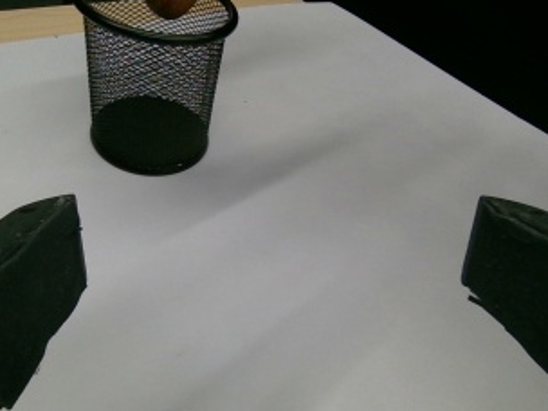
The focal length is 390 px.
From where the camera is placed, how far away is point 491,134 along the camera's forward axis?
429 millimetres

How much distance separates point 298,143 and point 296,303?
0.148m

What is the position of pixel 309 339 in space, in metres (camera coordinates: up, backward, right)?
(-0.073, -0.212, 0.019)

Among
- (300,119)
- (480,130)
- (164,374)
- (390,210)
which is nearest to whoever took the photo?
(164,374)

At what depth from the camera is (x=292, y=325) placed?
21.5 centimetres

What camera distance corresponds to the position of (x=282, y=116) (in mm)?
345

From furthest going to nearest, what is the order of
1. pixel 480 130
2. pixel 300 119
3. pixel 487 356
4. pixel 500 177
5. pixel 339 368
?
pixel 480 130 → pixel 500 177 → pixel 300 119 → pixel 487 356 → pixel 339 368

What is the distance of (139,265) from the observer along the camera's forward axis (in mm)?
212

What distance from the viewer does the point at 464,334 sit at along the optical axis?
0.801 feet

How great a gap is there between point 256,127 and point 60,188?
159mm

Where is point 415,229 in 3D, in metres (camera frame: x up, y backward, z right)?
(-0.018, -0.295, 0.104)

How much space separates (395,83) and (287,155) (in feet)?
0.693

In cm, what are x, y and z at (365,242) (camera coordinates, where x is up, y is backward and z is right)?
(-2.5, -27.2, 6.2)

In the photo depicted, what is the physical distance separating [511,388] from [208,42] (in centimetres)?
25.4

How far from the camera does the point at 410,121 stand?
1.314 feet

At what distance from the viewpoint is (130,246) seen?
0.718ft

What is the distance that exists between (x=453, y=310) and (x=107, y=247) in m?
0.215

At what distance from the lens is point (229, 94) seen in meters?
0.344

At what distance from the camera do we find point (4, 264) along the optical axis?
5.9 cm

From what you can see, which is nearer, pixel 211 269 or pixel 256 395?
pixel 256 395

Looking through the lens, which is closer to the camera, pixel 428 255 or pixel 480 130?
pixel 428 255

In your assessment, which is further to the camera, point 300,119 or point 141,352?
point 300,119

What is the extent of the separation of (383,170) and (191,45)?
0.642 ft
